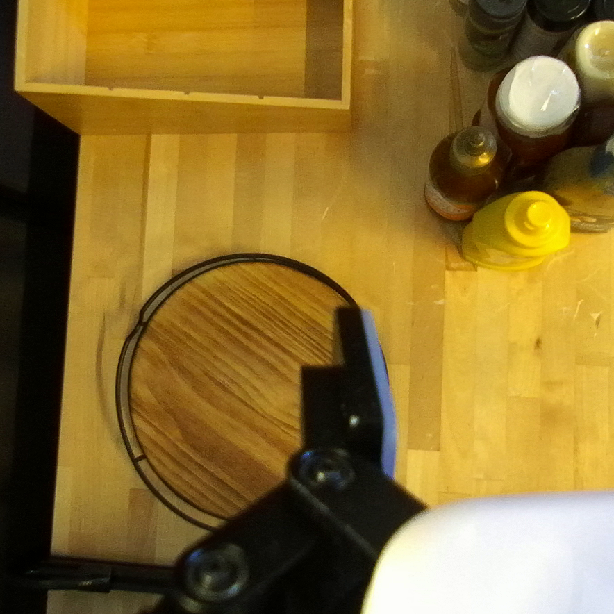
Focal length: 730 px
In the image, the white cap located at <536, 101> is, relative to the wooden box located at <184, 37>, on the right.
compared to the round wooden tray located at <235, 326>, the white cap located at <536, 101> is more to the right in this shot.
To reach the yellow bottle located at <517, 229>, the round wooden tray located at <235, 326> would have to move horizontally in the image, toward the right.
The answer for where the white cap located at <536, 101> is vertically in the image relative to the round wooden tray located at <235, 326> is up.
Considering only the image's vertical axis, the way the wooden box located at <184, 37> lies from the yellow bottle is up.
